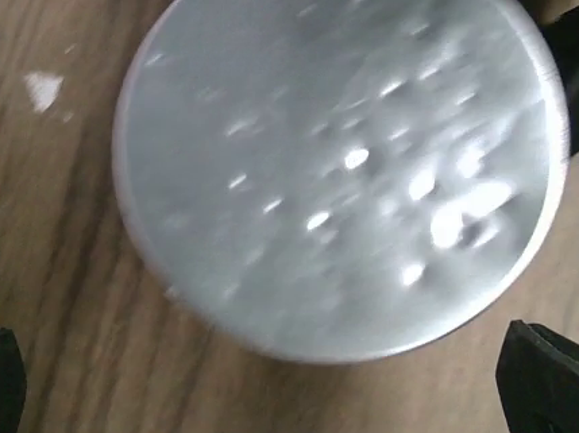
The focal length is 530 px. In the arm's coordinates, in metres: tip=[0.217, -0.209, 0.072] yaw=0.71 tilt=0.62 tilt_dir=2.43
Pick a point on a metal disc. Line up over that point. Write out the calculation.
Metal disc: at (340, 122)
Where the gripper would land: (261, 359)
Error right in the picture ≈ 0.016 m
Error up in the picture ≈ 0.043 m
Picture right, in the arm's axes = (cos(yaw), sin(yaw)) = (cos(0.71), sin(0.71)) = (0.758, 0.652)
Picture up, in the arm's axes = (-sin(yaw), cos(yaw)) = (-0.652, 0.758)
Move = error right × picture right + error up × picture up = 0.016 × (0.758, 0.652) + 0.043 × (-0.652, 0.758) = (-0.016, 0.043) m
New position = tip + move = (0.217, -0.209) + (-0.016, 0.043) = (0.201, -0.166) m
Length of the move = √((-0.016)² + 0.043²) = 0.046 m
Lined up before moving (within 0.02 m)? 0.046 ≥ 0.02, so no
